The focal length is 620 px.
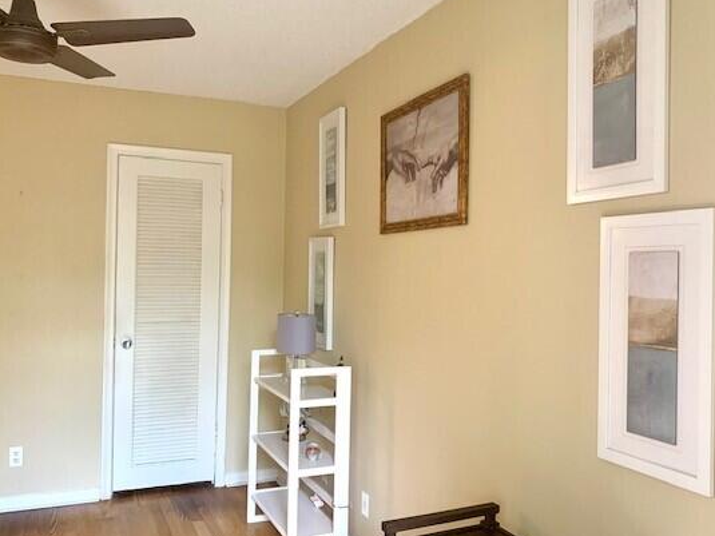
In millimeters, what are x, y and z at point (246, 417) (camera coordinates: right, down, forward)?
(-755, 1019, 4240)

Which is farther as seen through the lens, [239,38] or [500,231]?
[239,38]

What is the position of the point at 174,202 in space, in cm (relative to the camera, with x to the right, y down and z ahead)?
(-118, -42, 401)

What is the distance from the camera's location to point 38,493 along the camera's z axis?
12.2ft

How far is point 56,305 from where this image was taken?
3759 millimetres

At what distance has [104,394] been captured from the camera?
386cm

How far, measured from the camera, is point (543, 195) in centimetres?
190

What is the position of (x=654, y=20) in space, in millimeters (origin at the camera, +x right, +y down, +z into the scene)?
(727, -606, 1515)

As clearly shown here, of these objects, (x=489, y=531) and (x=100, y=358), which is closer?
(x=489, y=531)

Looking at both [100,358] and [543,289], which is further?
[100,358]

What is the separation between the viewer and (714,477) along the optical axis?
4.51 ft

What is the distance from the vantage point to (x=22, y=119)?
3.68m

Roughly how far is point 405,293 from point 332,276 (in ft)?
2.70

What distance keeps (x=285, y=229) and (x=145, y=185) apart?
0.96m

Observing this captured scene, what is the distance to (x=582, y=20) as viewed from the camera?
175 cm

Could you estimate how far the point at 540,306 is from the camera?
1903mm

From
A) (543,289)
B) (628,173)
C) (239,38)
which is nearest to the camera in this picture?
(628,173)

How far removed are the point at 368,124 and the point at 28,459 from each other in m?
2.79

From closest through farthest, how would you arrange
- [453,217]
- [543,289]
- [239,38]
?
[543,289] < [453,217] < [239,38]

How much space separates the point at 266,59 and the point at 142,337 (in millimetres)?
1890

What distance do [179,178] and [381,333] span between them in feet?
6.24

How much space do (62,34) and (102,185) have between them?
195 cm

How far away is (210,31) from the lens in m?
2.88
